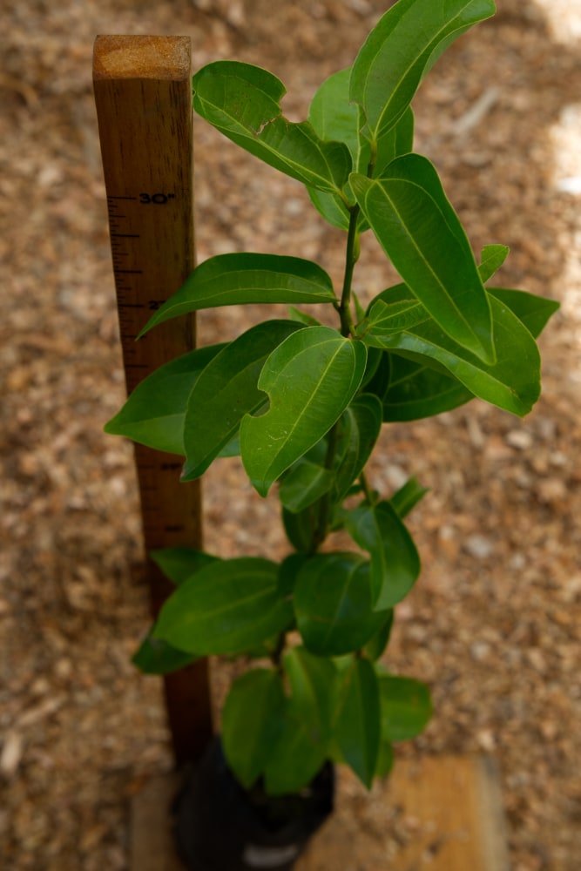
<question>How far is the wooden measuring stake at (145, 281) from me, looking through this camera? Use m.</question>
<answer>about 0.911 m</answer>
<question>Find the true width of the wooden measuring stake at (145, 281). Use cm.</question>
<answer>about 4.3 cm</answer>
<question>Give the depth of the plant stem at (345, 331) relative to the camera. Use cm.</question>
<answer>about 87.1 cm</answer>
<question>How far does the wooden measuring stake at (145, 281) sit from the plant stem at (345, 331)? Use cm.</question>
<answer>about 14.9 cm</answer>
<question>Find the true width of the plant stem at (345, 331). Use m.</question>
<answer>about 0.005 m</answer>
